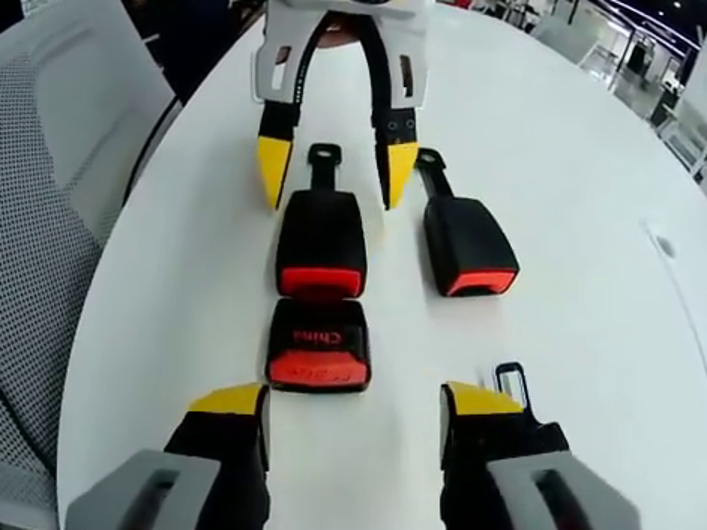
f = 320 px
What's the depth to the point at 506,6? Give it in inches. Tell me briefly.
Answer:
Looks like 100.3 inches.
What's the depth to the point at 419,518? Give it in inches. Tell me briefly.
Answer:
Looks like 4.8 inches.
What's the depth to the point at 578,159? Give it in inches. Tell me briefly.
Answer:
Looks like 14.0 inches.
What's the depth to the point at 159,86? Give it in inches. Tell me briefly.
Answer:
Looks like 11.6 inches.
What's the depth to the point at 335,406? Give it in inches. Tell me briefly.
Answer:
Looks like 6.2 inches.
What's the depth to the point at 339,246? Give it in inches. Tell me briefly.
Answer:
Looks like 7.1 inches.
Length of the straight line joining the point at 506,6 and the point at 339,246? Give it in inches. Tell me briefly.
Answer:
Best guess: 169.8 inches.
